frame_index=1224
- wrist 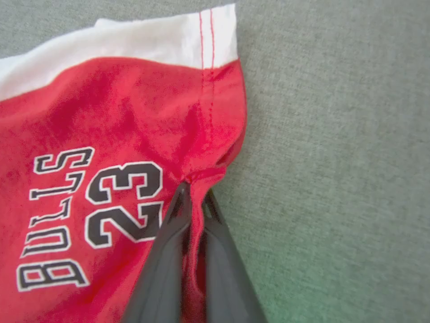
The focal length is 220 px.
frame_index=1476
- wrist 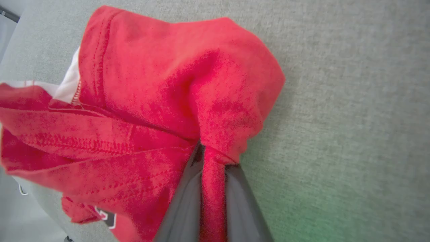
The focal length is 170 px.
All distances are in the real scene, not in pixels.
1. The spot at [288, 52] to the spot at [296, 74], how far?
1.6 cm.
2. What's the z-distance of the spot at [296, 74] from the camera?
9.9 cm.
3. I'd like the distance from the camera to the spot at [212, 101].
7.4 cm.
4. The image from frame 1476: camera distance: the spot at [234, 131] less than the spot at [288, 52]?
Yes.
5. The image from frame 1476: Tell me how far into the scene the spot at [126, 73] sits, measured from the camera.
9.6 cm.
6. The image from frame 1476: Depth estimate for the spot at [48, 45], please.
21.3 cm.
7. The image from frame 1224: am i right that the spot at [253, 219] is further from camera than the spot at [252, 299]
Yes.
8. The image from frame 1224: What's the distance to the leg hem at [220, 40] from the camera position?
10.4 cm.
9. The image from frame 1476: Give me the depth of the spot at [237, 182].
6.7 cm.
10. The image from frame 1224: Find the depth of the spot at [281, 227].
9.9 cm.
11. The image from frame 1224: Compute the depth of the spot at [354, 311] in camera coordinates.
9.5 cm.
